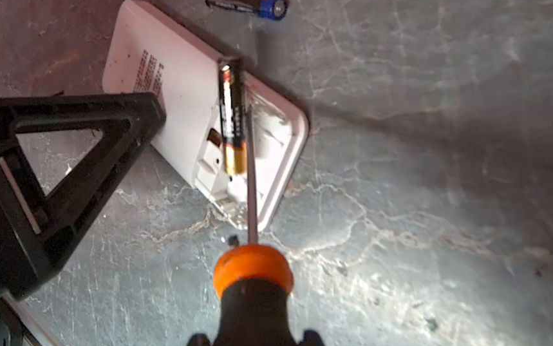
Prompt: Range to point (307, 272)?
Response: about 18 cm

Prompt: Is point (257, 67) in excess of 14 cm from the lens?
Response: yes

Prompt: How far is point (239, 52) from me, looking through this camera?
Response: about 19 cm

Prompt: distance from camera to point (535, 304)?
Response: about 13 cm

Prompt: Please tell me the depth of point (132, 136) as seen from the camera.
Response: about 19 cm

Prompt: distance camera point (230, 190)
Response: about 19 cm

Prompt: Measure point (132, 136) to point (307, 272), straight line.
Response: about 9 cm

